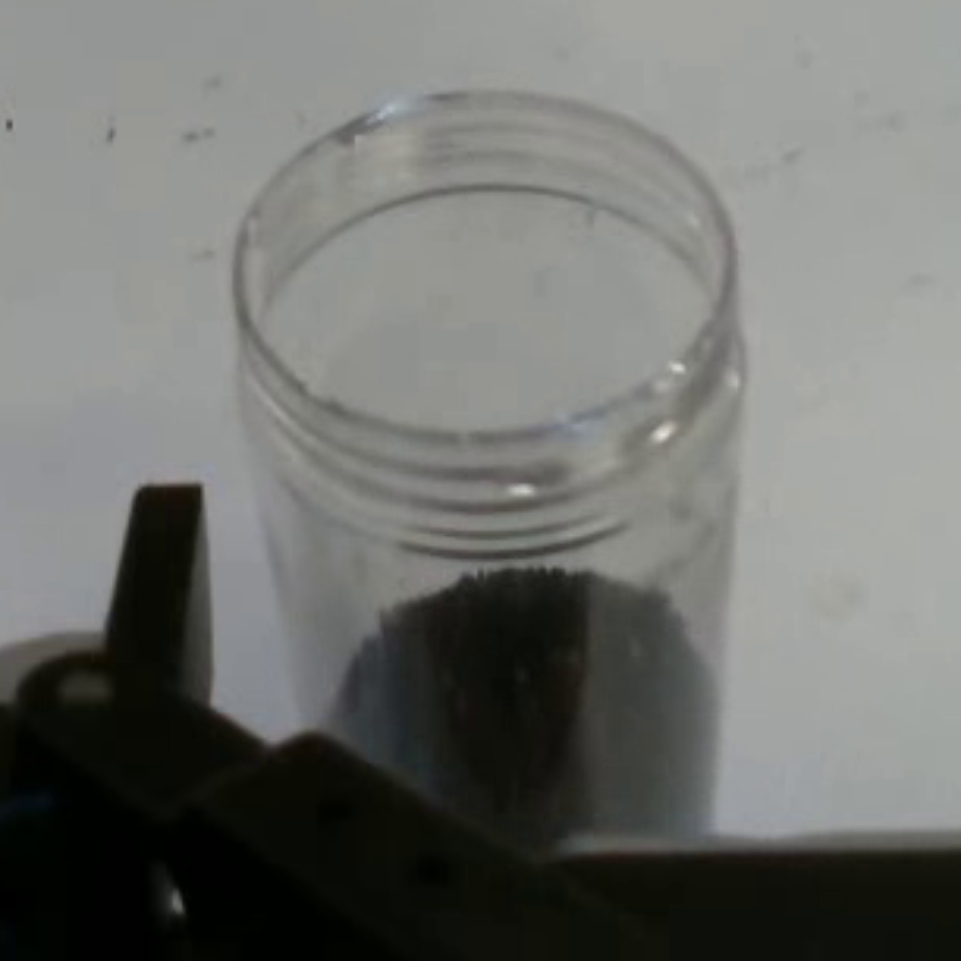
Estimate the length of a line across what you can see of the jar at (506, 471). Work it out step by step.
Actual span: about 5.9 cm
Endpoints: (260, 484), (737, 460)
Apparent span = sqrt((737 - 260)^2 + (484 - 460)^2) = 478 px
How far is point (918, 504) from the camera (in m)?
0.417
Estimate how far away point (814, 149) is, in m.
0.504
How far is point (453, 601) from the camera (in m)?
0.230
